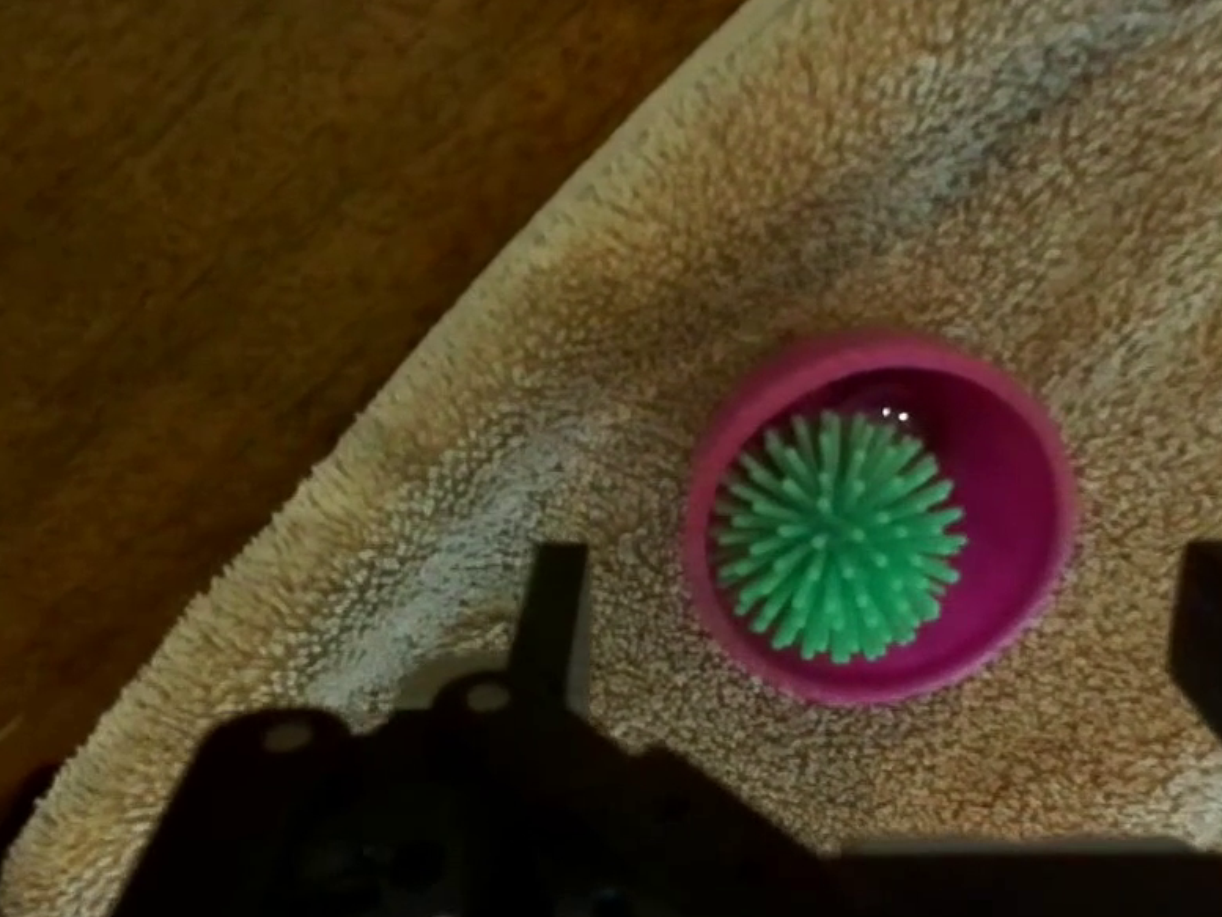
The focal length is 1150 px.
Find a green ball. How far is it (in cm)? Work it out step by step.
Pixel: (843, 538)
Endpoints: (782, 650), (895, 424)
Apparent span = √((895 - 782)² + (650 - 424)²) = 253 px
True span ≈ 3.8 cm
Depth = focal length · true span / apparent span = 1150 · 3.8 / 253 = 17.3 cm
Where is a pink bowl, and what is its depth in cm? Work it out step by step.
Pixel: (1013, 529)
Endpoints: (683, 519), (1074, 519)
Apparent span = 1074 - 683 = 391 px
True span ≈ 5.9 cm
Depth = focal length · true span / apparent span = 1150 · 5.9 / 391 = 17.4 cm
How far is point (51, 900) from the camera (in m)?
0.20
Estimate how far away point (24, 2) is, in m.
0.17
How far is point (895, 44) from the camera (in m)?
0.17
